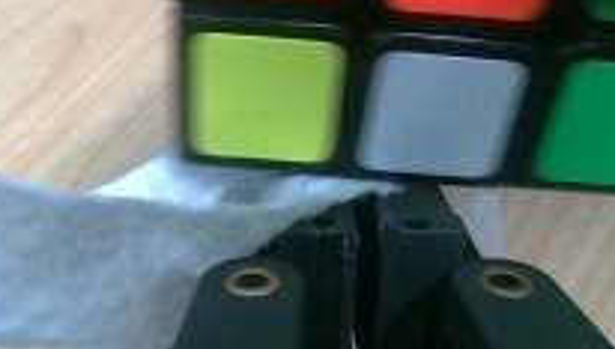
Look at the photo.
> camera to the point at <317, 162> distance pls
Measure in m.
0.093 meters.
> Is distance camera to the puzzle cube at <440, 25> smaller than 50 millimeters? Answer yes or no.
No.
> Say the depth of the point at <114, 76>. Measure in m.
0.187 meters.
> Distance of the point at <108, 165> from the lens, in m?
0.169 meters.
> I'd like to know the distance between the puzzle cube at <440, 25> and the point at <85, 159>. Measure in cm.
11.1 centimeters.
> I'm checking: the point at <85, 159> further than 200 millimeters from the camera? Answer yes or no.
No.
